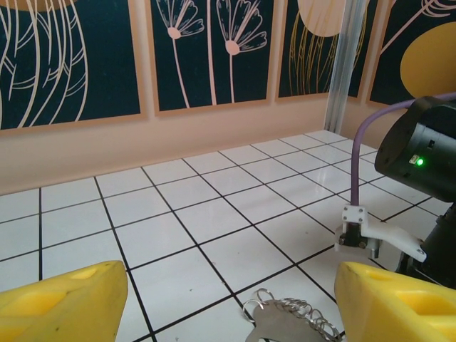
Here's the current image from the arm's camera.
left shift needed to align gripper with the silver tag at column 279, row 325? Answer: No
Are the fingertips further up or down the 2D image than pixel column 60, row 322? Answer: Up
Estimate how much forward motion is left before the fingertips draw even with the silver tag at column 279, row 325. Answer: 12.9cm
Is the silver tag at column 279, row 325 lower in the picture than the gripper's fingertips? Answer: Yes
